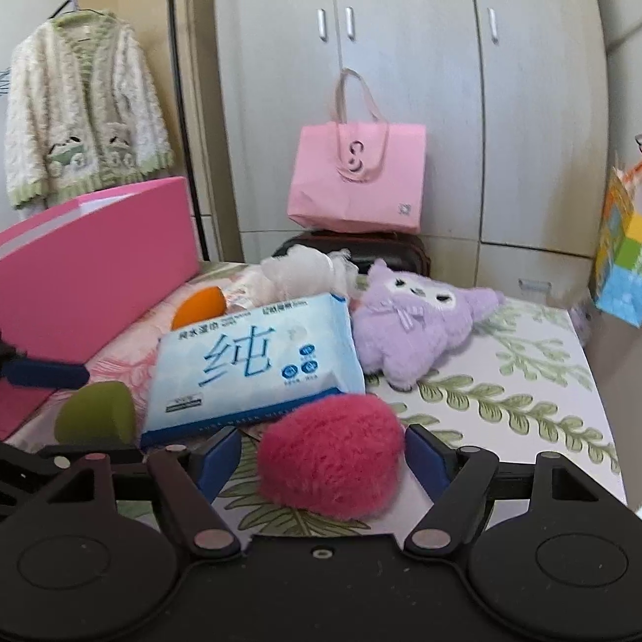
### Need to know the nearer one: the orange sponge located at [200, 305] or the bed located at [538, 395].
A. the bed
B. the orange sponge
A

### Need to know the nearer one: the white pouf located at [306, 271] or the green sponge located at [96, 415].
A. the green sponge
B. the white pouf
A

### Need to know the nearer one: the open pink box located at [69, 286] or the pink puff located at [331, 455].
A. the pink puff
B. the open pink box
A

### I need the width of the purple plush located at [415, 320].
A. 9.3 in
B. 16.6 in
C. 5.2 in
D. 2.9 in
D

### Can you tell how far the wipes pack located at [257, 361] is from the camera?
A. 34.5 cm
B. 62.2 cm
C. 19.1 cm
C

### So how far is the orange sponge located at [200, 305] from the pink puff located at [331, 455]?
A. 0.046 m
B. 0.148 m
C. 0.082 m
B

